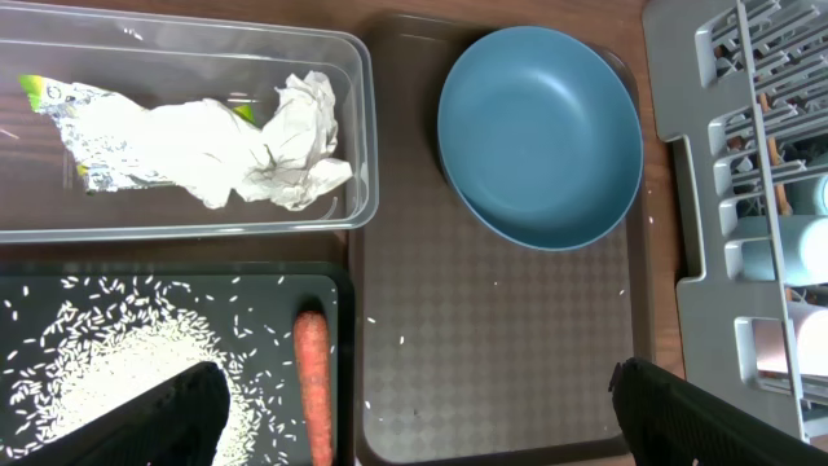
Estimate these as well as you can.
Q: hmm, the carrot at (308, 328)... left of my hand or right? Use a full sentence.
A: Horizontally, the carrot at (308, 328) is offset from the gripper to the left.
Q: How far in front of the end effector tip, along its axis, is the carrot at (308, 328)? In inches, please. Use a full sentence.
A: Along the gripper's pointing direction, the carrot at (308, 328) lies ahead of the fingertips by 7.3 in.
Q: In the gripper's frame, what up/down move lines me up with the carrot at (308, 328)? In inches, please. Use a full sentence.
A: For the arm to point straight at the carrot at (308, 328), its up/down shift in the end effector's frame is 5.3 in down.
